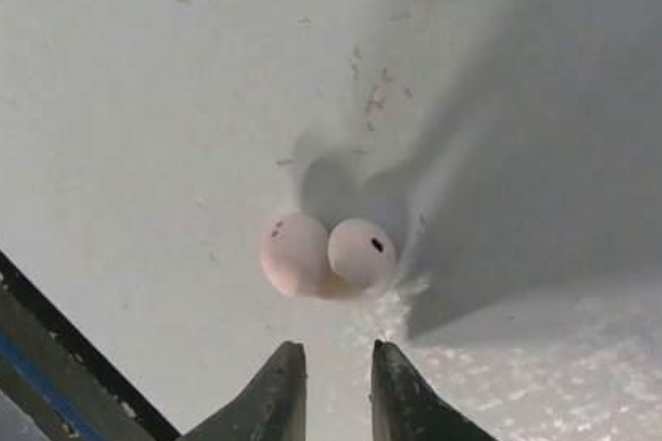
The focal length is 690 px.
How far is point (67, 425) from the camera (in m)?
0.333
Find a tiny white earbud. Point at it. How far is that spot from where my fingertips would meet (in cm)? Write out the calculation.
Where the fingertips would meet: pixel (339, 353), depth: about 14.9 cm
Tiny white earbud: pixel (295, 264), depth: about 13.8 cm
Forward = object depth - fingertip depth = 13.8 - 14.9 = -1.1 cm
Right of the fingertips: about -0.9 cm
Down from the fingertips: about -1.9 cm
Straight-line distance = sqrt(forward^2 + right^2 + down^2) = sqrt((-1.1)^2 + (-0.9)^2 + (-1.9)^2) = 2.4 cm
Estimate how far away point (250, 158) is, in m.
0.145
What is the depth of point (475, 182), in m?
0.115
